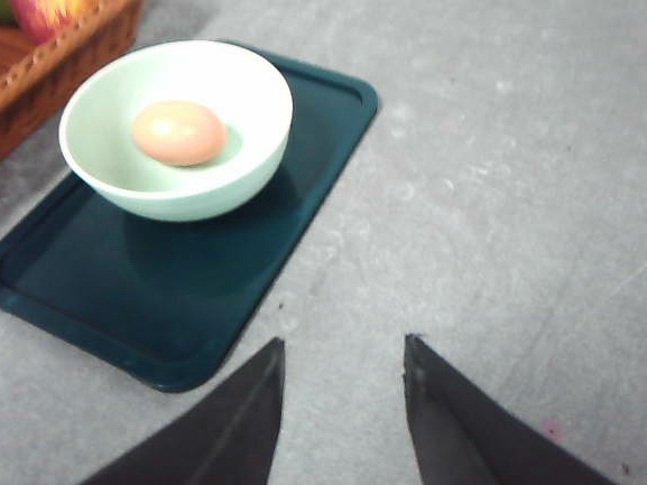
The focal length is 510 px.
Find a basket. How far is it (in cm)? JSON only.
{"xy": [27, 81], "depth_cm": 31.6}
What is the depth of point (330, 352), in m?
0.282
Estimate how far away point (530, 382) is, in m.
0.273
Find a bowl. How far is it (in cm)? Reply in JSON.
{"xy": [216, 75], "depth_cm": 34.2}
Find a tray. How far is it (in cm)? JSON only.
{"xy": [155, 297], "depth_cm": 29.5}
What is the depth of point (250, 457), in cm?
9.2
